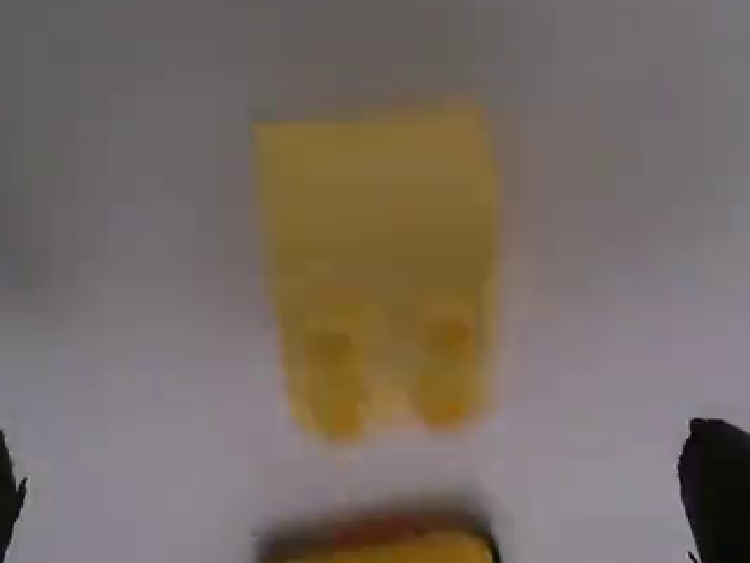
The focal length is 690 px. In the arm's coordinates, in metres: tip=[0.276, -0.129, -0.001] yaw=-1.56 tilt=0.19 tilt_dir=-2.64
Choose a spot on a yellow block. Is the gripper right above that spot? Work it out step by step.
Yellow block: at (378, 258)
Where the gripper would land: (335, 307)
Error right in the picture: about 0.006 m
Error up in the picture: about 0.016 m
Picture right, in the arm's axes = (cos(yaw), sin(yaw)) = (cos(-1.56), sin(-1.56)) = (0.011, -1.000)
Picture up, in the arm's axes = (-sin(yaw), cos(yaw)) = (1.000, 0.011)
Move = error right * picture right + error up * picture up = 0.006 * (0.011, -1.000) + 0.016 * (1.000, 0.011) = (0.016, -0.006) m
Target = tip + move = (0.276, -0.129) + (0.016, -0.006) = (0.292, -0.135) m
Distance to move = sqrt(0.016^2 + (-0.006)^2) = 0.017 m
Lined up (within 0.02 m)? 0.017 < 0.02, so yes
